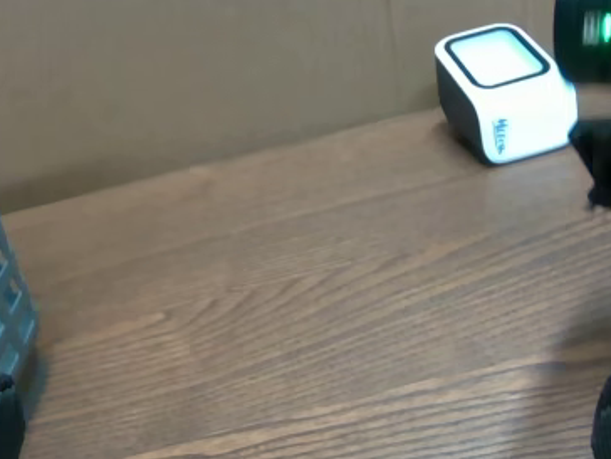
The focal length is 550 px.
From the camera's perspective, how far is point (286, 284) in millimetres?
401

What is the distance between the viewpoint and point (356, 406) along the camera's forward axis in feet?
0.977

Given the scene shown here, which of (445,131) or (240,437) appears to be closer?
(240,437)

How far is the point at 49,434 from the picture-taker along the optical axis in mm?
325

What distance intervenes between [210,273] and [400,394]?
0.632 feet

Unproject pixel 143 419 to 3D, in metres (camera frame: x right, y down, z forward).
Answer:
(-0.095, 0.111, 0.321)

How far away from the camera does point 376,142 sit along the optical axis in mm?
573

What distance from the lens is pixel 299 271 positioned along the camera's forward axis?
16.19 inches

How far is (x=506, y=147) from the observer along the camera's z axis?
0.470 m

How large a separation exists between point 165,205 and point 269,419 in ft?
1.010

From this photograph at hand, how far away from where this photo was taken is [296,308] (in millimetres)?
376

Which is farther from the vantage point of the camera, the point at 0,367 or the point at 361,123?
the point at 361,123

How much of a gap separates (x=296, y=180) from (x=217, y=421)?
0.281 metres

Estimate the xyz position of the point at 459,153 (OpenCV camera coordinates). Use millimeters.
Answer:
(145, -71, 513)

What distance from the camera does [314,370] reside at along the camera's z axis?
1.067 feet

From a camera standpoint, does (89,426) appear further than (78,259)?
No

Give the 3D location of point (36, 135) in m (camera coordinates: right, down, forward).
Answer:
(-0.303, -0.106, 0.604)

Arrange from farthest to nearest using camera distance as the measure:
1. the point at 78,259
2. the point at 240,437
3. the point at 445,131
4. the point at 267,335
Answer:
1. the point at 445,131
2. the point at 78,259
3. the point at 267,335
4. the point at 240,437

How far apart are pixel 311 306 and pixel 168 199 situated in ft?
0.829

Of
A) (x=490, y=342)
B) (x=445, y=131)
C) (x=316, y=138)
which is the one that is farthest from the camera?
(x=316, y=138)

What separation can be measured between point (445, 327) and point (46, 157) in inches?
19.59

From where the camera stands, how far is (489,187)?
1.488 feet

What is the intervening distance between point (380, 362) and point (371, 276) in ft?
0.270
